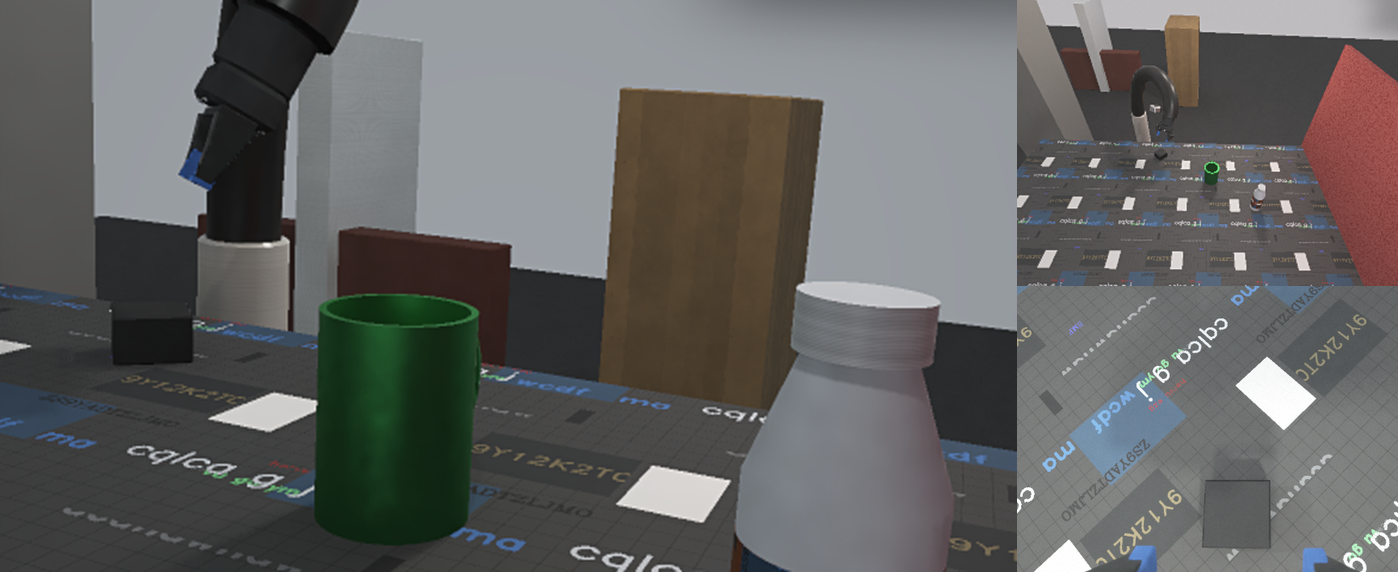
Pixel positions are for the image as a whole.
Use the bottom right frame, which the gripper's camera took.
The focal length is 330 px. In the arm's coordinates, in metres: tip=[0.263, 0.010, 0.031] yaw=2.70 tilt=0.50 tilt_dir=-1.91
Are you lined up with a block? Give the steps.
Block: at (1237, 514)
Going straight down, the gripper lands at: (1246, 550)
Gap right in the image ~ -0.004 m
Gap up in the image ~ 0.026 m
Image right, in the arm's axes = (cos(yaw), sin(yaw)) = (cos(2.70), sin(2.70)) = (-0.904, 0.427)
Image up, in the arm's axes = (-sin(yaw), cos(yaw)) = (-0.427, -0.904)
Move = gap right * image right + gap up * image up = -0.004 * (-0.904, 0.427) + 0.026 * (-0.427, -0.904) = (-0.007, -0.025) m
New position = tip + move = (0.263, 0.010) + (-0.007, -0.025) = (0.256, -0.015) m
Length of the move = sqrt((-0.007)**2 + (-0.025)**2) = 0.026 m
Lined up (within 0.02 m)? 0.026 >= 0.02, so no
